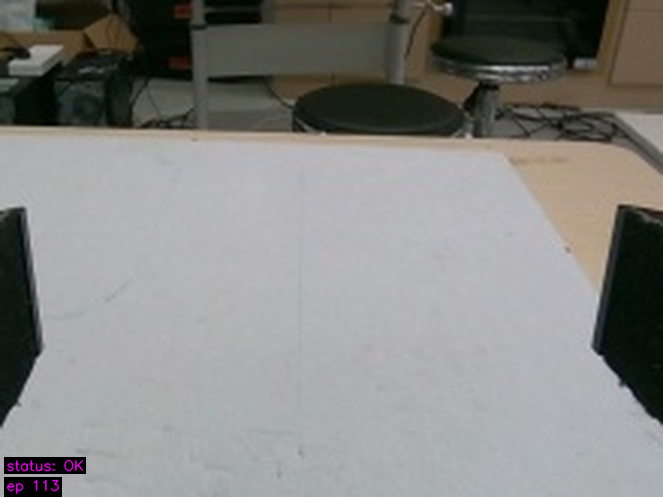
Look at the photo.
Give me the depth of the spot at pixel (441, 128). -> About 1175 mm.
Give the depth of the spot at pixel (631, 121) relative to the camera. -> Depth: 2548 mm.
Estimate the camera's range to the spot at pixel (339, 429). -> Estimated at 208 mm.
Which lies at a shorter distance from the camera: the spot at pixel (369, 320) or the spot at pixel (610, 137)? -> That's the spot at pixel (369, 320).
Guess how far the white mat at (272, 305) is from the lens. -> The camera is 263 mm from the white mat at (272, 305).
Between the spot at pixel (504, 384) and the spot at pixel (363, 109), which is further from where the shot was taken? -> I think the spot at pixel (363, 109).
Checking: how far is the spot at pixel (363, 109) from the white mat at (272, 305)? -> It comes to 1015 mm.
